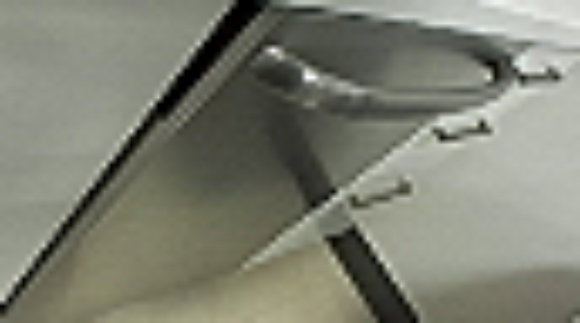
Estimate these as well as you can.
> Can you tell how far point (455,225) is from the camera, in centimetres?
approx. 149.0 centimetres
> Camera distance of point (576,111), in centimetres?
approx. 132.0 centimetres
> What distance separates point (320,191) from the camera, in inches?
approx. 41.1 inches
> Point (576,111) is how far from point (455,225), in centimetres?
approx. 36.7 centimetres
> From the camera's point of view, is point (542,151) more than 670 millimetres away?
yes
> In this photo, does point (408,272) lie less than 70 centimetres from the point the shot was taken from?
no
